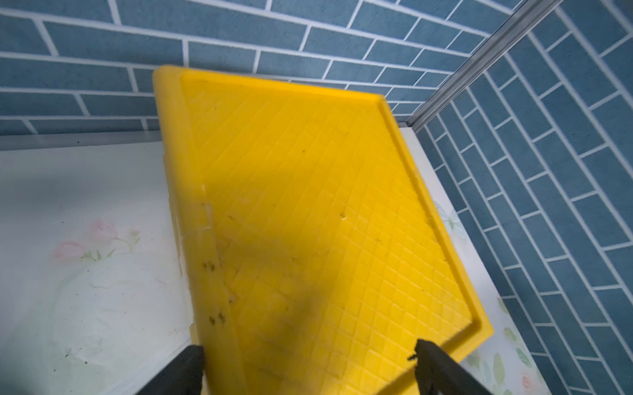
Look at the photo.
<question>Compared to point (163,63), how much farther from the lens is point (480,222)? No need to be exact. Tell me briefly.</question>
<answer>Just about 0.31 m.</answer>
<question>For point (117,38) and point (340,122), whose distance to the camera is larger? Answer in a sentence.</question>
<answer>Point (117,38) is farther.</answer>
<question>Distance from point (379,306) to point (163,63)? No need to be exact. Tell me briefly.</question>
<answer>Approximately 0.35 m.</answer>
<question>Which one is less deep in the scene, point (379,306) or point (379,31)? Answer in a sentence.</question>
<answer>It looks like point (379,306) is nearer.</answer>
